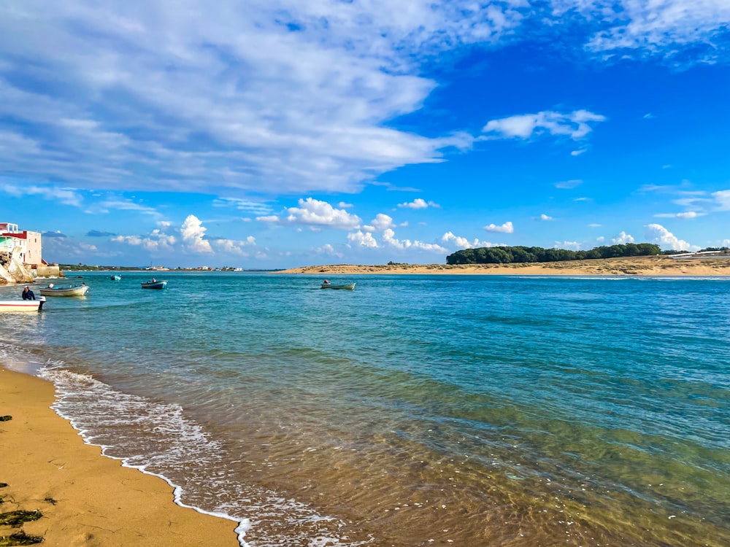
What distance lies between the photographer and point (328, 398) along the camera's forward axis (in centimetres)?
1135

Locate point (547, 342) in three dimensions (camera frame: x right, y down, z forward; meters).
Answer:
(8.27, 3.12, 19.66)

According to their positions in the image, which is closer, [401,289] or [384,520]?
[384,520]

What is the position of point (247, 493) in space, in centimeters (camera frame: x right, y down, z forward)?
(-171, 319, 629)

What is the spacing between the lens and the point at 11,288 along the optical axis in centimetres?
6312

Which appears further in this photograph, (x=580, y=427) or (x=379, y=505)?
(x=580, y=427)

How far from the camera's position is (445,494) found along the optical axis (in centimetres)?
641

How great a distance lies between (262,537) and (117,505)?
2070 millimetres

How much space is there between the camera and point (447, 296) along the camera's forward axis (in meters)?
51.7

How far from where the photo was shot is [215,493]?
20.5 ft

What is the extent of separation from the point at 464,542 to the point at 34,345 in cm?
2186

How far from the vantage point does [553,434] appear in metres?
8.87

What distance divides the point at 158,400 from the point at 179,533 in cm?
692

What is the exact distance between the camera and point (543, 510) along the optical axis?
6.01 m

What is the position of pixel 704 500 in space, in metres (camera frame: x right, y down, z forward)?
(4.98, 3.34, 6.38)

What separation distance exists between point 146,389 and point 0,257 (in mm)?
81713

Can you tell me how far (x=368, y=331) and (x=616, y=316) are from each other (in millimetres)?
18074

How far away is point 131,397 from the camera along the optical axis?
1148 centimetres

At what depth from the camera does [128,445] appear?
26.3 ft

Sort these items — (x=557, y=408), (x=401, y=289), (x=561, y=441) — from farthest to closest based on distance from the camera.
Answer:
1. (x=401, y=289)
2. (x=557, y=408)
3. (x=561, y=441)

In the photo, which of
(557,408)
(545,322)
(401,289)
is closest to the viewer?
(557,408)

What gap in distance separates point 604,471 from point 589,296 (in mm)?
47187

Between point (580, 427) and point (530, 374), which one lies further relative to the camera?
point (530, 374)
